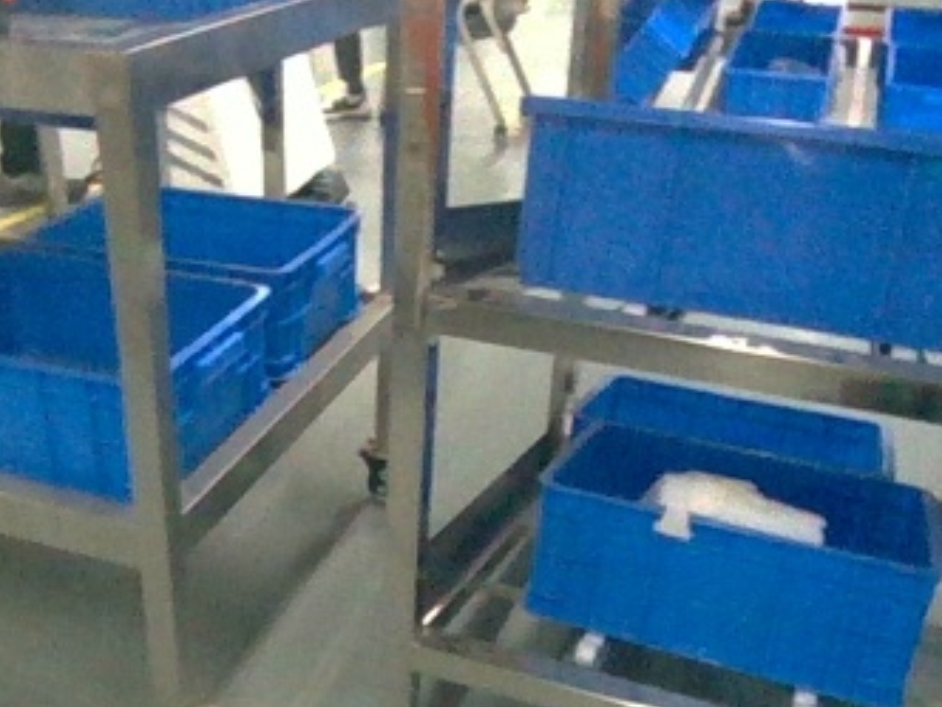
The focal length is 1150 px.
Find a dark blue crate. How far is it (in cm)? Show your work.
Pixel: (917, 239)
Edge pixels: (796, 326), (821, 126)
Size in the image = sqrt((821 - 796)^2 + (326 - 126)^2) = 202 px
True size ≈ 17.1 cm
Distance from the camera = focal length * true size / size in the image = 1150 * 17.1 / 202 = 97.4 cm
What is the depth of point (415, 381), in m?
1.145
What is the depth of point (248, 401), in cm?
149.6
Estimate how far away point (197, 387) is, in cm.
134.8
